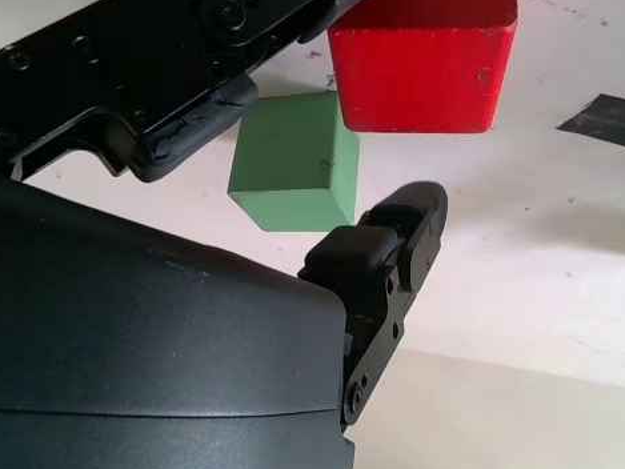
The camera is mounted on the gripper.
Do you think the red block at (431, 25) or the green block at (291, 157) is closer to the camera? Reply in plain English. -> Between the red block at (431, 25) and the green block at (291, 157), the one more in the foreground is the red block.
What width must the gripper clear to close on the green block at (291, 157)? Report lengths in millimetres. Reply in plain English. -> The width across the green block at (291, 157) works out to 60mm.
